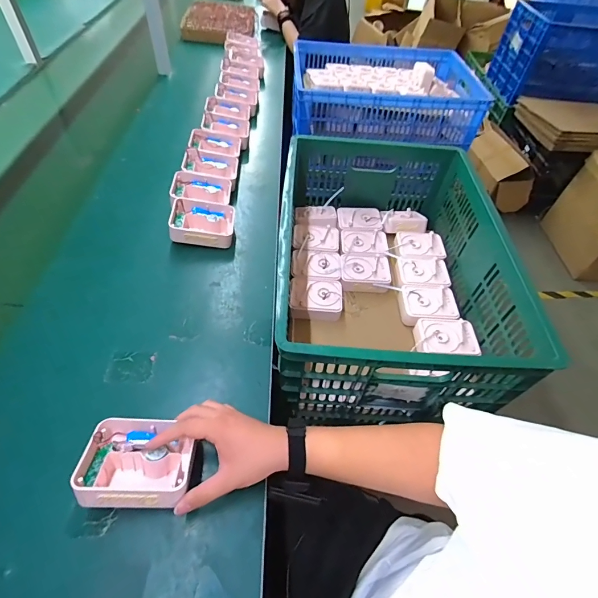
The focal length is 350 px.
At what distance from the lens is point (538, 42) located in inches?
71.16

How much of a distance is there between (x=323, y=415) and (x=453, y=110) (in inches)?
42.68

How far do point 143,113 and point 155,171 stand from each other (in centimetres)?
37.0

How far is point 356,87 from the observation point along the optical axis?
46.99 inches

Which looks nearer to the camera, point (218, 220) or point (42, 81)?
point (218, 220)

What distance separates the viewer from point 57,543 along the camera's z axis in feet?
1.406

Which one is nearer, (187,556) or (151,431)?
(187,556)

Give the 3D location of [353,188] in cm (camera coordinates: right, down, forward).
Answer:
(16.0, -32.6, 104.2)

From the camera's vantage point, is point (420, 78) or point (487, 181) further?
point (487, 181)

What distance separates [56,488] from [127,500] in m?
0.124

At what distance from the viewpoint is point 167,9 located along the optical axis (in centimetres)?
203.1

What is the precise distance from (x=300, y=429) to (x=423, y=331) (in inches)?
16.85

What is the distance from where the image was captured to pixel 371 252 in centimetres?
92.6

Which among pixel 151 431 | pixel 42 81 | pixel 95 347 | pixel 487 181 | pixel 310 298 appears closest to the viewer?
pixel 151 431

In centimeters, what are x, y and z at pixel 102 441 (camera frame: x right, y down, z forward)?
(-25.7, 18.7, 46.4)

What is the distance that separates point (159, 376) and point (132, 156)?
0.631 meters

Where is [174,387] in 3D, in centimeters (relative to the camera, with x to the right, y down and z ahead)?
(-19.8, 14.1, 56.4)

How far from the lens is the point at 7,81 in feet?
3.695

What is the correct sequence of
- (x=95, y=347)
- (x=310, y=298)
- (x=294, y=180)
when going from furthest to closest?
(x=294, y=180) > (x=310, y=298) > (x=95, y=347)

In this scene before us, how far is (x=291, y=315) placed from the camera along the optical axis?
83.2 cm

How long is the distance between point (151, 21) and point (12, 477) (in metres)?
1.284

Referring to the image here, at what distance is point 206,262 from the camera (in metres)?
0.727

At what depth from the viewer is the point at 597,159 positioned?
5.427 ft
